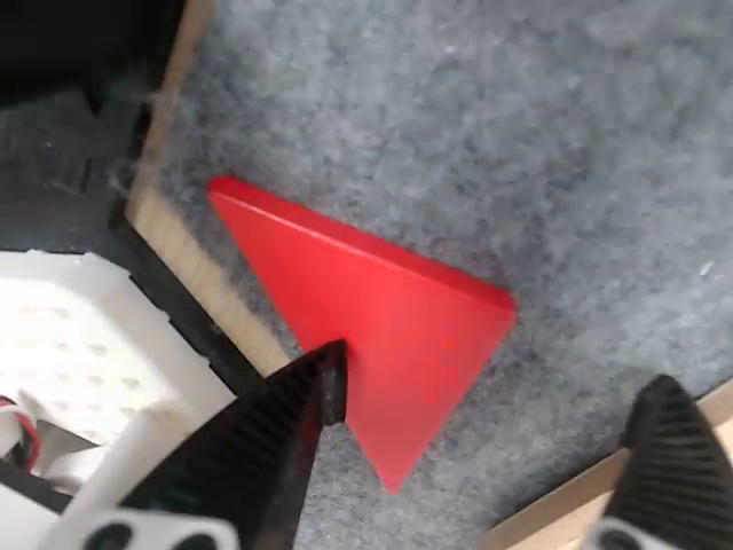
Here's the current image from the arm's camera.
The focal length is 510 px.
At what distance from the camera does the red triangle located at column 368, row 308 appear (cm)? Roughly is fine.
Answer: That's 12 cm.
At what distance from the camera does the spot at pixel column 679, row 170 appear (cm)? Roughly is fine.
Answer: That's 10 cm.
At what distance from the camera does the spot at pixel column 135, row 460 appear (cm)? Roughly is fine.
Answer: That's 11 cm.
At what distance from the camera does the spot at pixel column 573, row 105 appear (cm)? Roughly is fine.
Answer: That's 9 cm.
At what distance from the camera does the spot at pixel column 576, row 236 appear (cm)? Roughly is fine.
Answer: That's 11 cm.
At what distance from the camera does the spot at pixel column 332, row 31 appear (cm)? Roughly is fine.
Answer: That's 9 cm.
